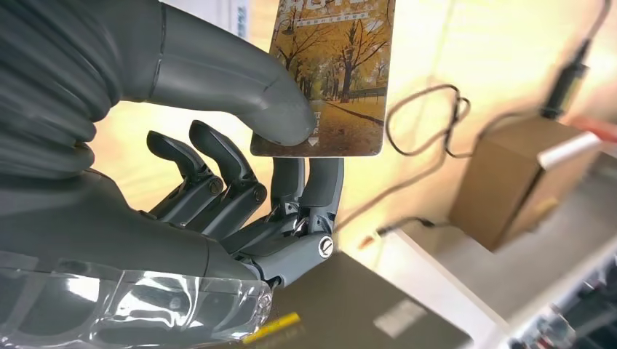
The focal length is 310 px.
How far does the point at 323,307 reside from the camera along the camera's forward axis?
0.419 m

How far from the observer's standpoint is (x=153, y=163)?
0.331 metres

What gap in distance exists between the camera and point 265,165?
41.5 cm

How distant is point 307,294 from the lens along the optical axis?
1.442ft

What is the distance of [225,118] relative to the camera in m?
0.349

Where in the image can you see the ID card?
(330, 72)

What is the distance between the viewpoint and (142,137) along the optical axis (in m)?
0.312
